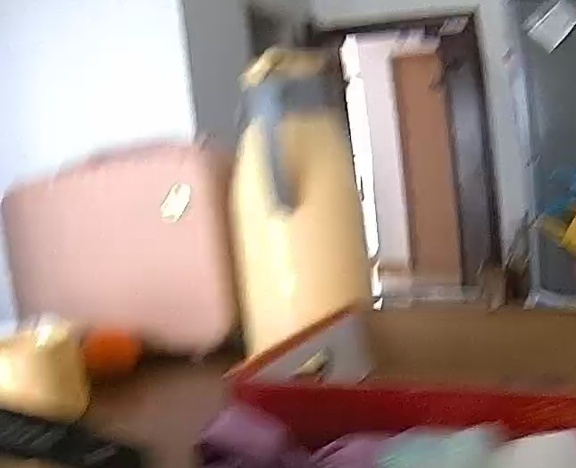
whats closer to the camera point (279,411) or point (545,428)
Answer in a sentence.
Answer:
I'd say point (545,428).
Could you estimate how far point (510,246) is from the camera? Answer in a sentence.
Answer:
Point (510,246) sits about 4668 millimeters away.
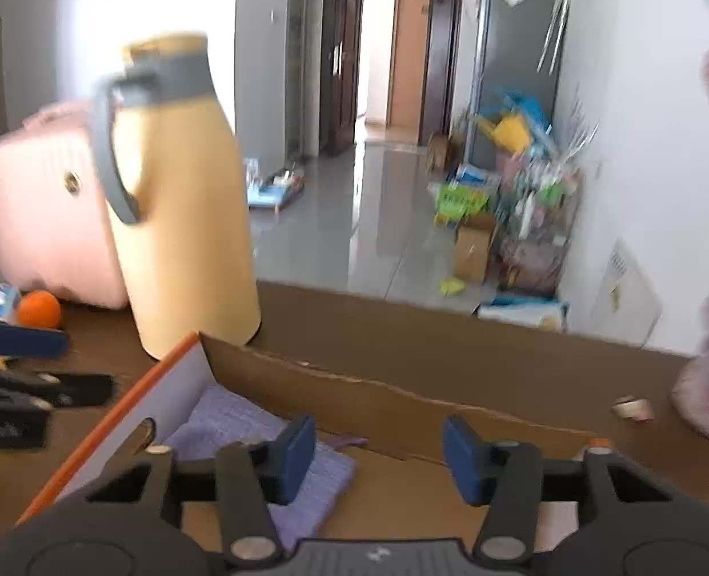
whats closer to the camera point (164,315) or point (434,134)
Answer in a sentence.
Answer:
I'd say point (164,315).
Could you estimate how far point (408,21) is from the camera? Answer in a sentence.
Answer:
Point (408,21) sits about 4007 millimeters away.
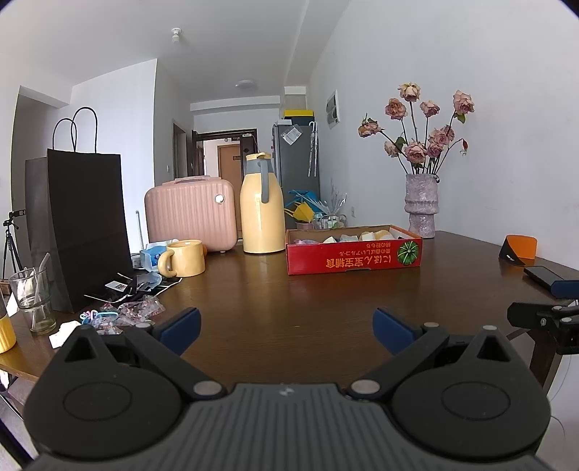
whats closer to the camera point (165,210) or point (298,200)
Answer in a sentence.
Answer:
I'd say point (165,210).
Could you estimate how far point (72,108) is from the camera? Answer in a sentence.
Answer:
Point (72,108) sits about 2395 millimeters away.
